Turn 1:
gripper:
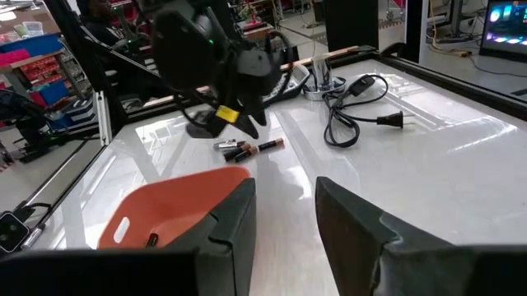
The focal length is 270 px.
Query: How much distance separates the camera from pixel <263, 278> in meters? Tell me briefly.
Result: The depth is 0.249 m.
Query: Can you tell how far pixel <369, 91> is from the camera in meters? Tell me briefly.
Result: Approximately 0.535 m.
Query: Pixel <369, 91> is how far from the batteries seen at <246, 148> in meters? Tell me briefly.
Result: About 0.282 m.
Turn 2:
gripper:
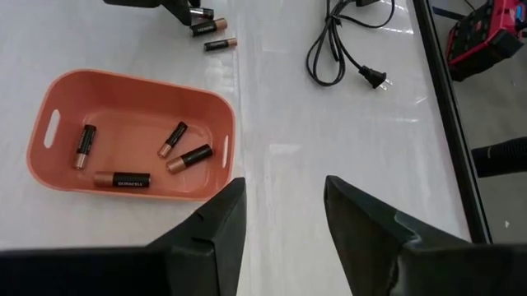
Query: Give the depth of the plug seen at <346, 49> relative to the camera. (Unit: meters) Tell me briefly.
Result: About 0.392 m.
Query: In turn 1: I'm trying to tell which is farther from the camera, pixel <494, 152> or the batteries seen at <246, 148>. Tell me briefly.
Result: Farther: the batteries seen at <246, 148>
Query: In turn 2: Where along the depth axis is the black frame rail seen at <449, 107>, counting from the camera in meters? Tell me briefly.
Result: Maybe 0.431 m.
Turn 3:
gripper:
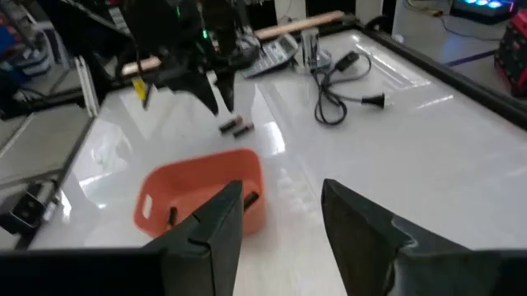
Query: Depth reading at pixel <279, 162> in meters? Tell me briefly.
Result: It's roughly 0.408 m from the lens.
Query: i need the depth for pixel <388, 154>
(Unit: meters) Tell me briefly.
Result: Its depth is about 0.379 m.
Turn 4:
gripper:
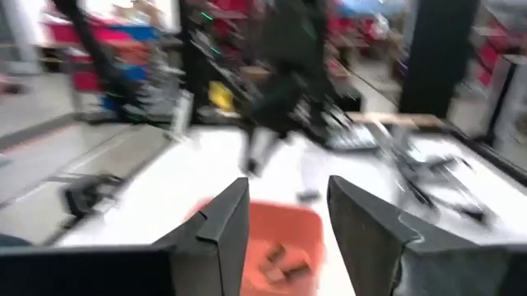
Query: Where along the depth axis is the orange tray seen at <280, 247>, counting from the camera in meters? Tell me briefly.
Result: Roughly 0.324 m.
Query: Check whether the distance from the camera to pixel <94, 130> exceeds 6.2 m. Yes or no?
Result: No
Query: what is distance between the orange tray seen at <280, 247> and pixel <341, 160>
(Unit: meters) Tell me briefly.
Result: Around 0.310 m, point to point.
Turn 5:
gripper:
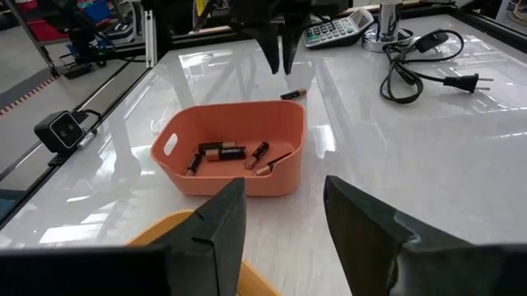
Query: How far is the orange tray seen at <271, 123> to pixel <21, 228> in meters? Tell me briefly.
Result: Just about 0.300 m.
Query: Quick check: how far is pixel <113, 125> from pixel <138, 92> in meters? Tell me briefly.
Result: Close to 0.121 m.
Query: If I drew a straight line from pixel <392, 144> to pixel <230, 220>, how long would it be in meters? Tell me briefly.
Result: Around 0.282 m, point to point.
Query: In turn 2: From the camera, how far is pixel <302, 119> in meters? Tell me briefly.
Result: 0.349 m from the camera.
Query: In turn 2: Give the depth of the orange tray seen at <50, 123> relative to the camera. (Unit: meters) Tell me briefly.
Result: I'd estimate 0.231 m.
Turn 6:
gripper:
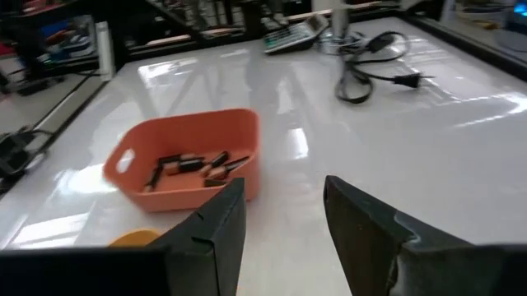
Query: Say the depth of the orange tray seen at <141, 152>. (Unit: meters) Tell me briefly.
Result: About 0.311 m from the camera.
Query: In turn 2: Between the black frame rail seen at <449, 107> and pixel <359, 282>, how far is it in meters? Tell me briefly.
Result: roughly 0.457 m
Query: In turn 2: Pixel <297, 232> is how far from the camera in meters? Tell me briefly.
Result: Somewhere near 0.304 m.
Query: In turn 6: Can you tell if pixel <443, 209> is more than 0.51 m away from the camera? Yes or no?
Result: No
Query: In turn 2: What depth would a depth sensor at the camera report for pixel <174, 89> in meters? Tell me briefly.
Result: 0.246 m or so.
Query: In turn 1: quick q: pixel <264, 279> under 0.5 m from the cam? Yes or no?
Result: Yes
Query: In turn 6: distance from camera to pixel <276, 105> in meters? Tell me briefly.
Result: 0.413 m or so.
